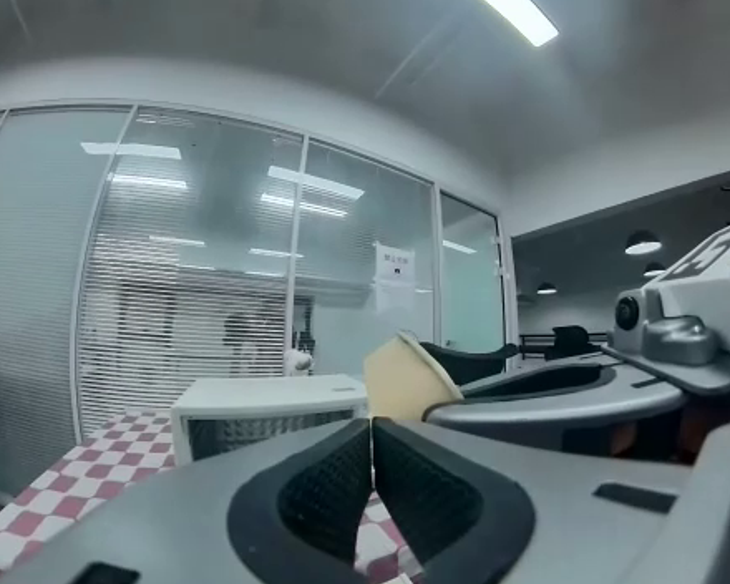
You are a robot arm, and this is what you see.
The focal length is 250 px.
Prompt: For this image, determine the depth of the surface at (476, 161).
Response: Approximately 223.0 centimetres

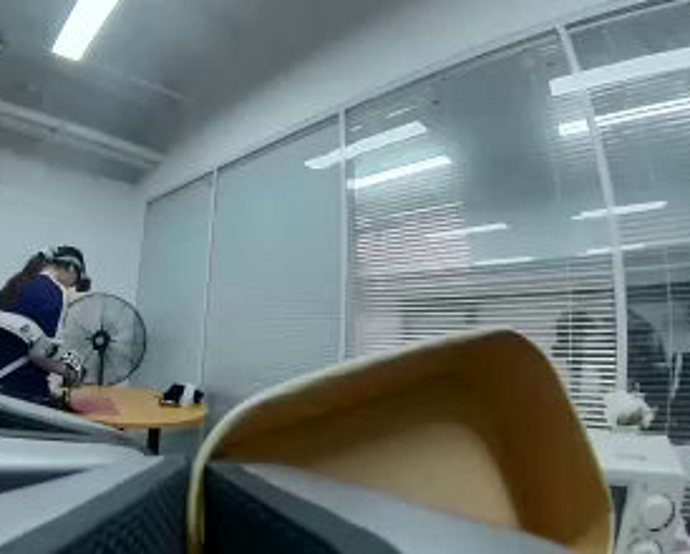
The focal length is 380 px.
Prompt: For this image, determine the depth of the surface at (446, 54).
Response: Approximately 167.5 centimetres

